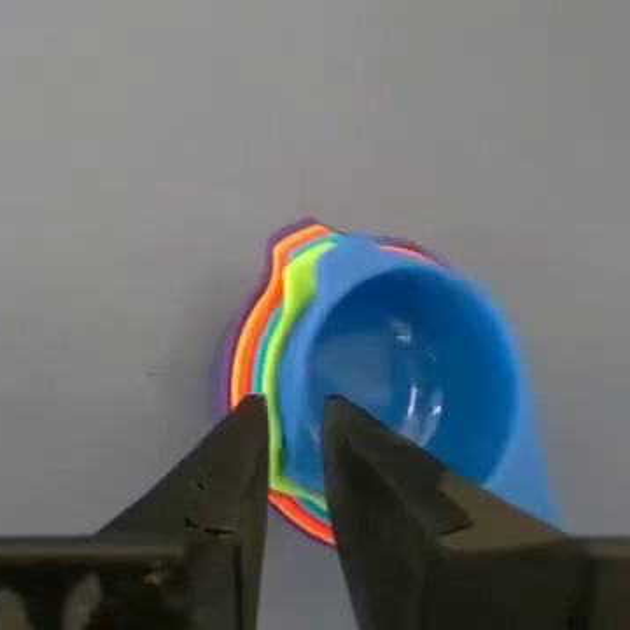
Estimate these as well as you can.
The gap from the gripper tips to the blue cup near [415, 366] is around 0.06 m.
